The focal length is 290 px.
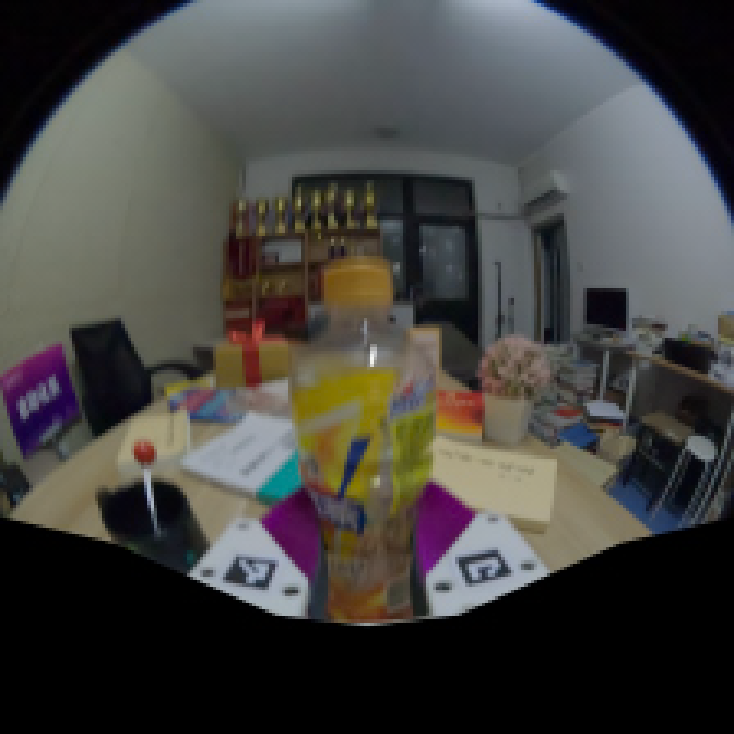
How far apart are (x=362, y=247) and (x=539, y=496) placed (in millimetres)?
3065

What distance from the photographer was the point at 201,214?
6.961 feet

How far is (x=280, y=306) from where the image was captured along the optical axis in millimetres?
2943

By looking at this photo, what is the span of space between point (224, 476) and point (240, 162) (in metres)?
3.815

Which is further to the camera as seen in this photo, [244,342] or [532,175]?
[532,175]

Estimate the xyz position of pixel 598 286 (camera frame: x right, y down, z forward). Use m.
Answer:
(2.161, -0.742, 1.935)

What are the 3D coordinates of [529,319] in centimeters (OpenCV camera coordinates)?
(215.3, -61.8, 335.1)

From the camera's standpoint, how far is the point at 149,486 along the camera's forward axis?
6.65 inches

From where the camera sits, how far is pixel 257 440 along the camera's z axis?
39.7cm

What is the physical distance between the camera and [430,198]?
302.8cm

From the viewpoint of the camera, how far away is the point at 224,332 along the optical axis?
2.912 meters

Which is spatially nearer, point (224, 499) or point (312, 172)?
point (224, 499)

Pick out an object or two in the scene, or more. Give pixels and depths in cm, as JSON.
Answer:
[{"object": "table", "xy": [558, 502], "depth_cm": 23.9}, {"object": "lollipop", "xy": [142, 450], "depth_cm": 18.4}, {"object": "cup", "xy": [145, 512], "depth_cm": 16.3}, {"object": "bottle", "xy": [358, 444], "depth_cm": 9.4}, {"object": "shelf", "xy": [303, 244], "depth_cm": 286.3}]

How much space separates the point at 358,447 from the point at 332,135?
3474 millimetres

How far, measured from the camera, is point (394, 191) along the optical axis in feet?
9.830

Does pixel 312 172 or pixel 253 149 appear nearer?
pixel 253 149

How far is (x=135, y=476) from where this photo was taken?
0.272 m

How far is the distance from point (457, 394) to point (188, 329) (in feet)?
7.982
